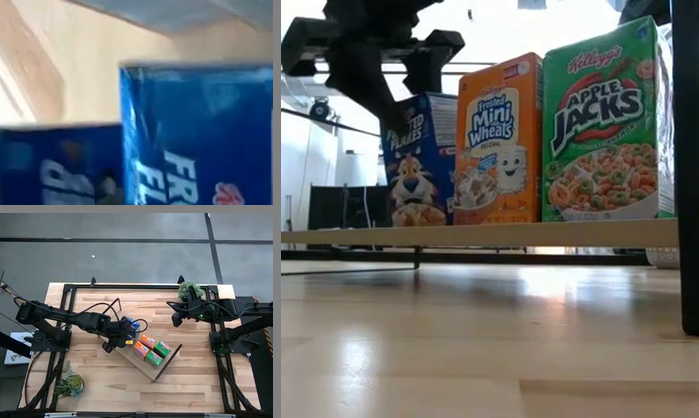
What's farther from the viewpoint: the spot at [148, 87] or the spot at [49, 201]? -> The spot at [49, 201]
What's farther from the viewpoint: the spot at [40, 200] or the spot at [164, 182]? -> The spot at [40, 200]
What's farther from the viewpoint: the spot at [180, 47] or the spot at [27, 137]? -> The spot at [180, 47]
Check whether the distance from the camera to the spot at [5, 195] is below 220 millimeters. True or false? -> True
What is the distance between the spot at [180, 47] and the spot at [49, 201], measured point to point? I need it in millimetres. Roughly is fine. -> 139 millimeters
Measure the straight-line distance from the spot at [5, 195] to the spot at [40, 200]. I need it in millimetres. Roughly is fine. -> 9 millimeters
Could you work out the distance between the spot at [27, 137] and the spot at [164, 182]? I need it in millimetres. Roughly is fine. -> 51 millimeters
